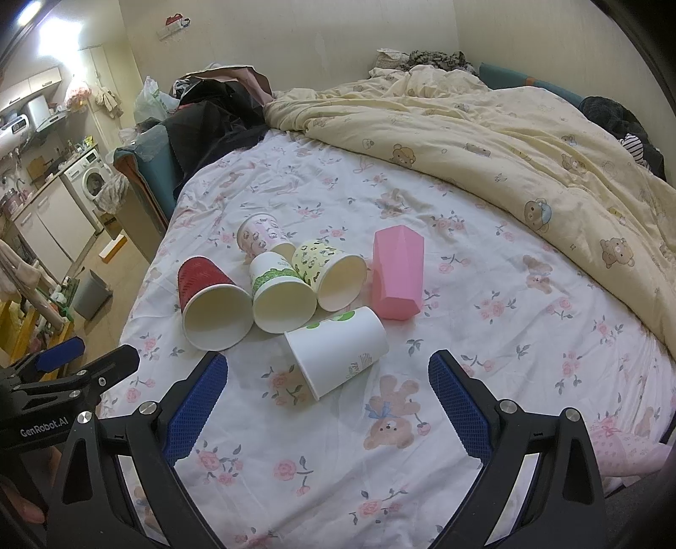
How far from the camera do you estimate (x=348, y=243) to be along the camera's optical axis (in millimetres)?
378

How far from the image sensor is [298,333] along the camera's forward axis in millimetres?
220

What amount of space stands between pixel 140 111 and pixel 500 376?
57.19 inches

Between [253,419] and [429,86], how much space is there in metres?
1.172

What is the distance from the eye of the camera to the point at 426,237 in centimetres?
36.2

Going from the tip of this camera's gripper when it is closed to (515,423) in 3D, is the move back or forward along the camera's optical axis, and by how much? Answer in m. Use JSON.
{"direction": "back", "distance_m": 0.074}

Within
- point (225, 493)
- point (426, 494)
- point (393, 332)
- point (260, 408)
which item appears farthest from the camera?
point (393, 332)

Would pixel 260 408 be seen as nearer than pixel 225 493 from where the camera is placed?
No

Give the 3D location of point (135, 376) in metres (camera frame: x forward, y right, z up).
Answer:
(0.250, -0.246, -0.123)

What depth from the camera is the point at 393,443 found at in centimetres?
19.0

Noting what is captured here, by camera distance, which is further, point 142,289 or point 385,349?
point 142,289

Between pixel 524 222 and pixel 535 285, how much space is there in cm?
12.3

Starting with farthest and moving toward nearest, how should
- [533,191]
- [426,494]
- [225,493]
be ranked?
[533,191]
[225,493]
[426,494]

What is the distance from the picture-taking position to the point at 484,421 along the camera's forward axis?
0.062 meters

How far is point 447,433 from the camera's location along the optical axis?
18.6 cm

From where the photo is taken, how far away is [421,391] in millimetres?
225

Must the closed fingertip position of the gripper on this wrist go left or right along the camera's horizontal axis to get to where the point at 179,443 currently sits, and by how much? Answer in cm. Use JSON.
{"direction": "left", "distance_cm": 5.1}

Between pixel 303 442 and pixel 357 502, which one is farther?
pixel 303 442

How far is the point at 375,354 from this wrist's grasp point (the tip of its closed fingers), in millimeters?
108

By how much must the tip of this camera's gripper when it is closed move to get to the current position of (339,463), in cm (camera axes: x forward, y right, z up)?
(5.7, 0.9, -12.2)

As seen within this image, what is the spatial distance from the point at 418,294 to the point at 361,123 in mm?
468

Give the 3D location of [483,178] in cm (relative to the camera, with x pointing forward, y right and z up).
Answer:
(34.9, 25.6, 16.9)

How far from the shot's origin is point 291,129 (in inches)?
31.05

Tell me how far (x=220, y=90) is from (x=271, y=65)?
0.470 meters

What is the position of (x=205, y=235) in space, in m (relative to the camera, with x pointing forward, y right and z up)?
(0.432, -0.222, 0.083)

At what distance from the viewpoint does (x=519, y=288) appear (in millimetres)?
264

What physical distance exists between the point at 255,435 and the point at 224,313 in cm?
13.7
